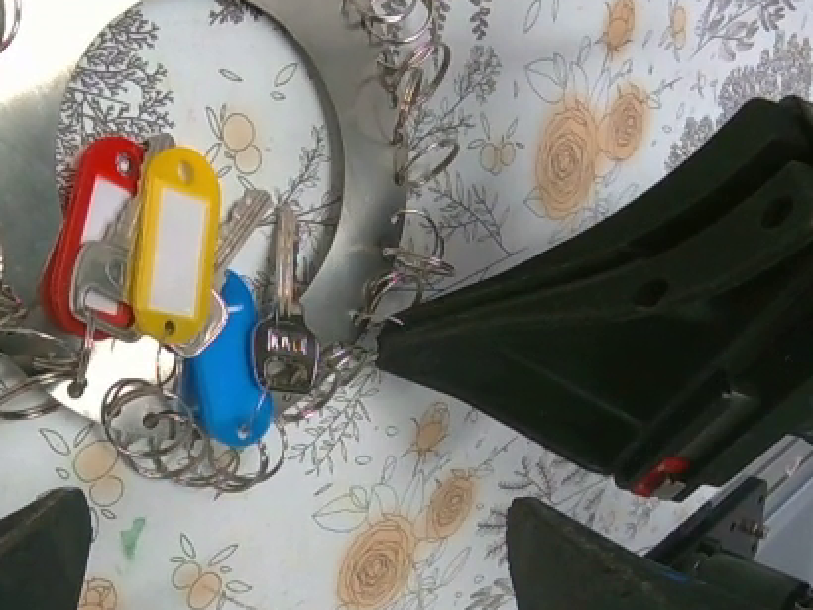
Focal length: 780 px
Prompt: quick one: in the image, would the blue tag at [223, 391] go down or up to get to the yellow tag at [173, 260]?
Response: up

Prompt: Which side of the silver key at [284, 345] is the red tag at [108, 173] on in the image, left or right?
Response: left

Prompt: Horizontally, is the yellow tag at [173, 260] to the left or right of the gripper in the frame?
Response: left

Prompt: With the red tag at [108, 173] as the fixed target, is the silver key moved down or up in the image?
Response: up

